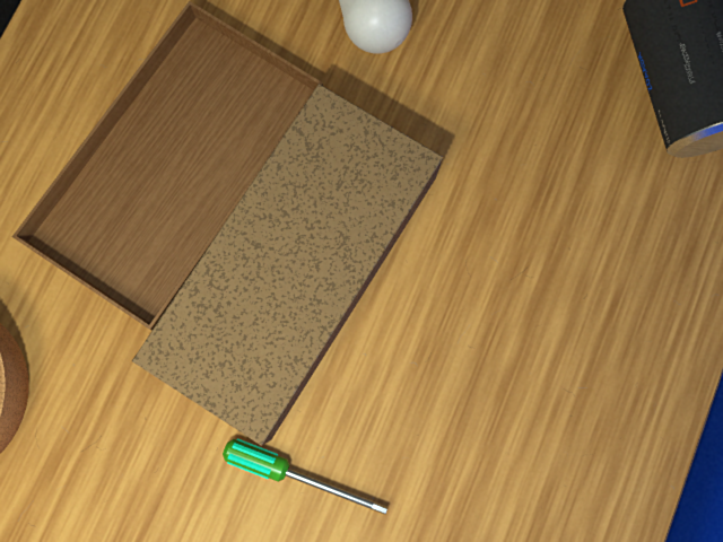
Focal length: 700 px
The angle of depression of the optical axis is 80°.
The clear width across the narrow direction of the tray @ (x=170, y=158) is 11.5 cm.
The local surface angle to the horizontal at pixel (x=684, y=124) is 61°.
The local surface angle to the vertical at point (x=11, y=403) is 3°.
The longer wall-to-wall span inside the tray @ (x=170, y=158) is 20.9 cm.
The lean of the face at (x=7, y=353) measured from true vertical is 2°.
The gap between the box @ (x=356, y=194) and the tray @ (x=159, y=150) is 0.6 cm.
